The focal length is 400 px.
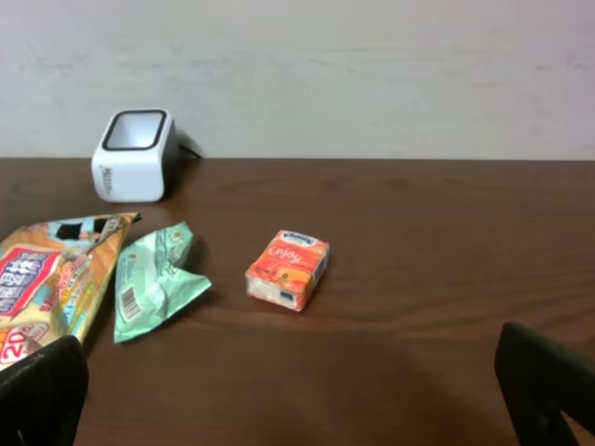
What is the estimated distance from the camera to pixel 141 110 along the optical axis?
1.762 ft

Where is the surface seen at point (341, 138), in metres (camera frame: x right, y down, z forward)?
(0.064, -0.125, 0.595)

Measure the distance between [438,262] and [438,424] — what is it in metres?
0.17

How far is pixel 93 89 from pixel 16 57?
0.12 meters

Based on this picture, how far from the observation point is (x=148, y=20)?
20.62 inches

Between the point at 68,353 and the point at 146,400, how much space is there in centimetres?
21.1

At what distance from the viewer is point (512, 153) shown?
1.945 feet

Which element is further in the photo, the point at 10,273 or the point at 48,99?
the point at 48,99

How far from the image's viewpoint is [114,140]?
0.50 meters

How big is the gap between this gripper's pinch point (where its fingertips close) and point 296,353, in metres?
0.21

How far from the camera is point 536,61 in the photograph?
0.53m

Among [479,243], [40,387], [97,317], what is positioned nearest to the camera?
[40,387]

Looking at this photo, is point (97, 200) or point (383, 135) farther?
point (383, 135)

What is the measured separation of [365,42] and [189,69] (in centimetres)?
24.2

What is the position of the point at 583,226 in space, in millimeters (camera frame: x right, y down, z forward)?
(308, 3, 442)

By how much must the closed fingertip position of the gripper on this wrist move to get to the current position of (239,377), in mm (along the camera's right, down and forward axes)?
(-37, 75, 188)

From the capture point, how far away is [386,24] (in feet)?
1.68

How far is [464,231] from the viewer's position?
438 millimetres

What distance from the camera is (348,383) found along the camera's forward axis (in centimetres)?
27.8

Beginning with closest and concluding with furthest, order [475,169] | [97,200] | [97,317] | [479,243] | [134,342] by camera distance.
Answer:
1. [134,342]
2. [97,317]
3. [479,243]
4. [97,200]
5. [475,169]

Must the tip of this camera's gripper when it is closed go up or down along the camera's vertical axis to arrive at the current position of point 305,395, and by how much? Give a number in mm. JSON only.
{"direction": "down", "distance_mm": 82}

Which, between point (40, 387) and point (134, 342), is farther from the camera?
point (134, 342)

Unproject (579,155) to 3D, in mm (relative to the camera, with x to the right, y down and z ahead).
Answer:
(406, -97, 589)

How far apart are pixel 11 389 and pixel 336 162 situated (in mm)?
551

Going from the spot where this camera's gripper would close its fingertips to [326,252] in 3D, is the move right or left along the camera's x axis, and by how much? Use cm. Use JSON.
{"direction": "right", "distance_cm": 2.9}

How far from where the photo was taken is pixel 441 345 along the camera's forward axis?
12.03 inches

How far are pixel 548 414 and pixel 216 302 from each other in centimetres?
29.3
